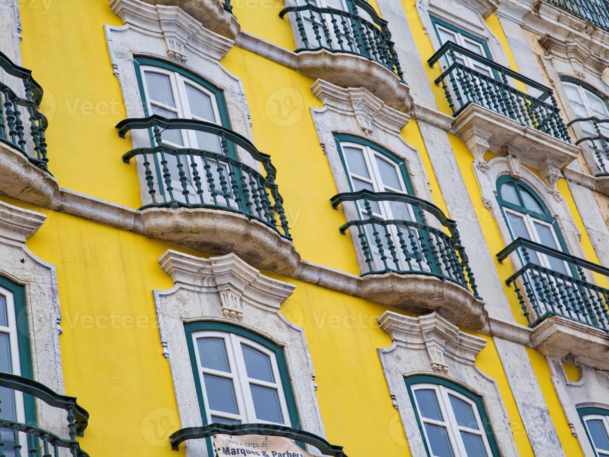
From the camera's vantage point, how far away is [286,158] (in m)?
12.8

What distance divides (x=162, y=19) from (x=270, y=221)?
320 cm

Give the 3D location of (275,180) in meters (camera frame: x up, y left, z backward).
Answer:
(0.56, 0.34, -12.42)

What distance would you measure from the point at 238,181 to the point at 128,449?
400cm

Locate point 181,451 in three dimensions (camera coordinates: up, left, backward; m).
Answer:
(-1.93, 1.07, -9.21)

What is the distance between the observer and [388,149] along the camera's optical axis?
46.8 feet

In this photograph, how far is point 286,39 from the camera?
47.8 ft

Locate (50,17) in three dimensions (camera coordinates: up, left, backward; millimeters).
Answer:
(2372, 2855, -11962)

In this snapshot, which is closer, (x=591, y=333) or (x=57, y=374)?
(x=57, y=374)

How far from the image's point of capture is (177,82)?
12.6m

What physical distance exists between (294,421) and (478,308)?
11.0 ft

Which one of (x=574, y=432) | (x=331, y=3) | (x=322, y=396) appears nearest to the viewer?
(x=322, y=396)

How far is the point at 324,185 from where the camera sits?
1294cm

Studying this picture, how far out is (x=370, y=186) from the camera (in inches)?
536

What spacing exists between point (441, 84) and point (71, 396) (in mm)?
9151

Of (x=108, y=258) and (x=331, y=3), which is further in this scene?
(x=331, y=3)

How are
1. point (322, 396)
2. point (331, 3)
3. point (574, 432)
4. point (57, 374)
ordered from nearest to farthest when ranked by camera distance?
1. point (57, 374)
2. point (322, 396)
3. point (574, 432)
4. point (331, 3)

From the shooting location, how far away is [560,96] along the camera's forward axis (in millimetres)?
18747

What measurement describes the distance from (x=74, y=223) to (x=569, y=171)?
30.3ft

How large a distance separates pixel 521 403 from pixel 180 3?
6.41m

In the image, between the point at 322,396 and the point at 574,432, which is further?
the point at 574,432

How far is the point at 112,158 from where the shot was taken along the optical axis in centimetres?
1105

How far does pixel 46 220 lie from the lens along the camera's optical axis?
10.0 meters
